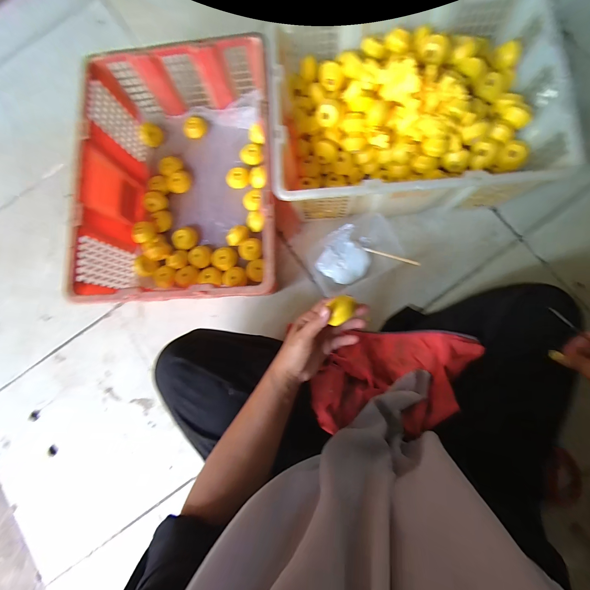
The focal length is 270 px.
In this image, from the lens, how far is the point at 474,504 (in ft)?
0.715

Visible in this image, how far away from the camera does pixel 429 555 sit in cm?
19.5

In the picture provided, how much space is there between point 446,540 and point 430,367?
0.269 meters

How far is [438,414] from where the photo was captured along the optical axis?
0.409 meters

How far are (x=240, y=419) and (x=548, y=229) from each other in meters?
0.710

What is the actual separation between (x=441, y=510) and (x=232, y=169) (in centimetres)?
65.1

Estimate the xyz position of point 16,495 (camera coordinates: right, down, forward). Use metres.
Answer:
(-0.568, 0.410, 0.550)

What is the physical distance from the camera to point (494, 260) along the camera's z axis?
0.550 metres

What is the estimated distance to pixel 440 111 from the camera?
46.2cm

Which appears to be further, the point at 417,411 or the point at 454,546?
the point at 417,411

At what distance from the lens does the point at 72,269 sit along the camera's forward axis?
453 mm

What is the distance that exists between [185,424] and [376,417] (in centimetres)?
28.3

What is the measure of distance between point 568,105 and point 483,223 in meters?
0.206

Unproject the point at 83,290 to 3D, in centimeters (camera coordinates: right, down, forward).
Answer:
(-36.6, -0.7, 46.7)

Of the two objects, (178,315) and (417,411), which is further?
(178,315)

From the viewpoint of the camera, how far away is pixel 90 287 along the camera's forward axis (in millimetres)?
481

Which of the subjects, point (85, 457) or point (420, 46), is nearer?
point (420, 46)

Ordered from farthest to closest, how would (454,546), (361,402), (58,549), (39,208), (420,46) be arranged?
(39,208) → (58,549) → (420,46) → (361,402) → (454,546)

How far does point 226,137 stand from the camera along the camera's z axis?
0.649 metres

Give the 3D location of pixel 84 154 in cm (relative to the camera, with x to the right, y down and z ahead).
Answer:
(-37.7, -25.2, 48.3)

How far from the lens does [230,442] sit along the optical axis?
13.89 inches

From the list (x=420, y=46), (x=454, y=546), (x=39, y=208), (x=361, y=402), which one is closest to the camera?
(x=454, y=546)

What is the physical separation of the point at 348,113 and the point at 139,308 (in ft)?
1.903
